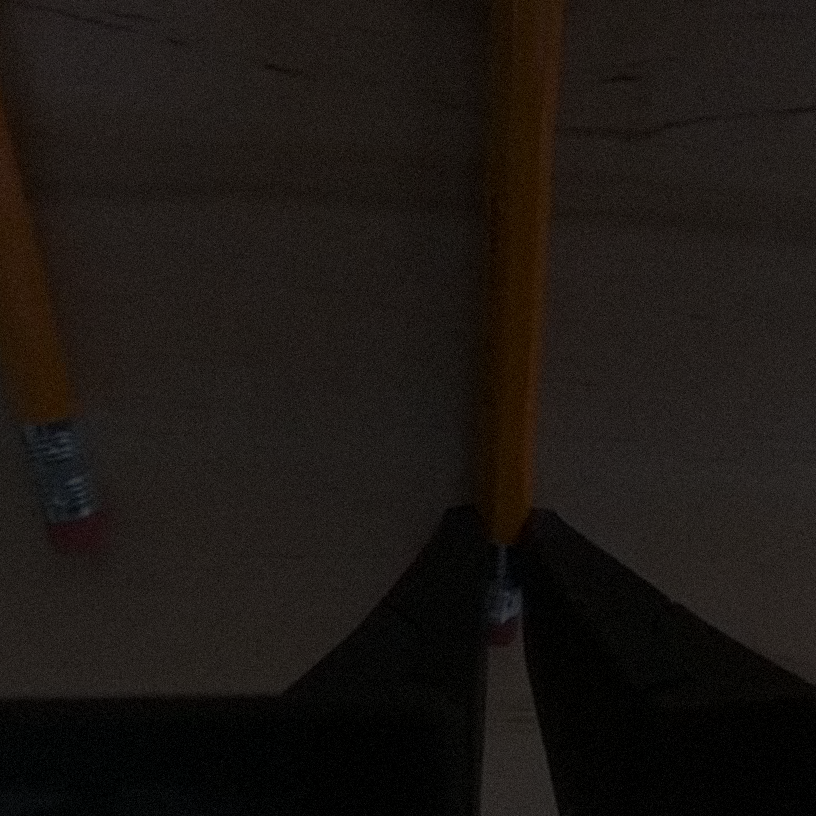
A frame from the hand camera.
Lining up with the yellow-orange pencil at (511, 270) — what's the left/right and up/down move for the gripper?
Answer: 2 millimeters to the left and 40 millimeters up, then it's aligned.
